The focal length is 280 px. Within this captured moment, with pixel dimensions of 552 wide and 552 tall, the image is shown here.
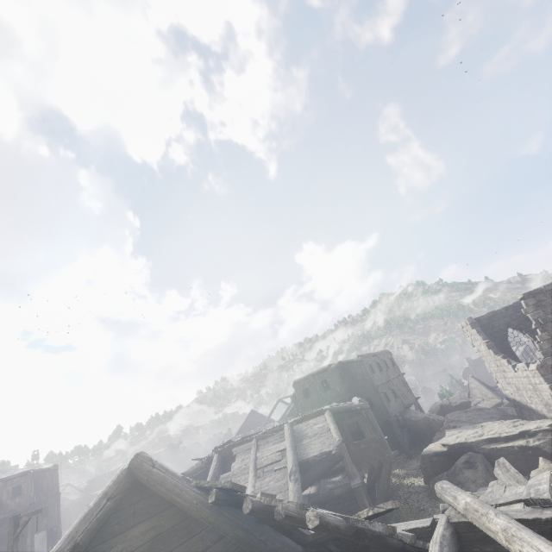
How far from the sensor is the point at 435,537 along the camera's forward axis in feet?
16.9

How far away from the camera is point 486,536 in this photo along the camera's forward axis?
17.4ft

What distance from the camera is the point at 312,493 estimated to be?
1324cm

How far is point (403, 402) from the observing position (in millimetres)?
27656

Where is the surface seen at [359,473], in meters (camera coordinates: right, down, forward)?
(4.19, 9.92, 13.90)

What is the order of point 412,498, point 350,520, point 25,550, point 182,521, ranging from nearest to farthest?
point 350,520, point 182,521, point 412,498, point 25,550

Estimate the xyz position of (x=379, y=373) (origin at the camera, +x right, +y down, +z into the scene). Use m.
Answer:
(10.24, 9.73, 27.42)

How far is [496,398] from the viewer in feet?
114

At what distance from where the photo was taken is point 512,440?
1461cm

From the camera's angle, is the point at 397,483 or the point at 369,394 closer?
the point at 397,483

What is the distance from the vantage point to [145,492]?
5.89 m

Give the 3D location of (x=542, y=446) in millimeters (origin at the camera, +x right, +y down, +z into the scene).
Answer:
(12879, 8245, 13359)

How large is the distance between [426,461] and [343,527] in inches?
634

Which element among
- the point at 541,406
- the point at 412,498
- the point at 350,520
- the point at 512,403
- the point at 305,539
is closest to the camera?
the point at 350,520

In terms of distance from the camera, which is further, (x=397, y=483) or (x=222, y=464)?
(x=397, y=483)

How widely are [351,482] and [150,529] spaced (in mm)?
10366

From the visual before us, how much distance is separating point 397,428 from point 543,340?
12846 mm

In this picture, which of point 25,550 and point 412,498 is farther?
point 25,550

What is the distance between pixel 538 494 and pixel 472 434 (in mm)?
13189

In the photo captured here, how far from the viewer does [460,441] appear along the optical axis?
15672mm

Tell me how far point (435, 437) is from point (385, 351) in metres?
11.9

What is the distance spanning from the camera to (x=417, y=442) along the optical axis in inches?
1024

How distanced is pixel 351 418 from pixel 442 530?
1113 centimetres
